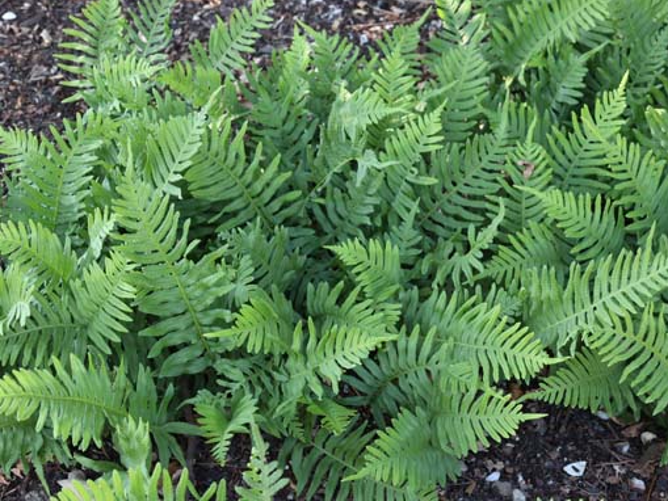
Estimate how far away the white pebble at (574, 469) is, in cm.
270.7
